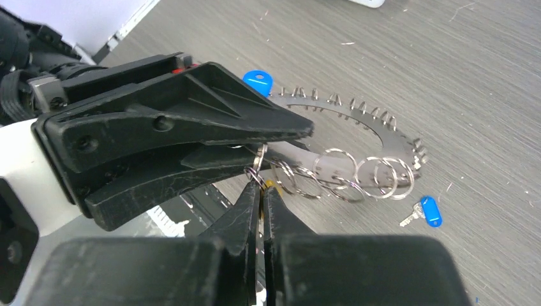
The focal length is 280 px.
Q: Does the surface at (387, 253) appear deeper in the image than the surface at (81, 157)?
A: No
Q: Quick one: depth of the surface at (489, 210) in cm?
A: ~42.0 cm
Q: Please report the distance between the lens and the surface at (34, 176). Measure in cm.
A: ~12.5 cm
Q: Camera-to-surface at (132, 116) range in cm?
A: ~12.3 cm
Q: At what distance from the camera does the surface at (418, 30) appear in cm?
A: ~50.6 cm
Q: How far does the camera sit from the surface at (208, 138) in cm?
A: ~14.3 cm
Q: I'm wondering how far the surface at (208, 138) is from the surface at (81, 157). Measure in cm.
A: ~5.6 cm
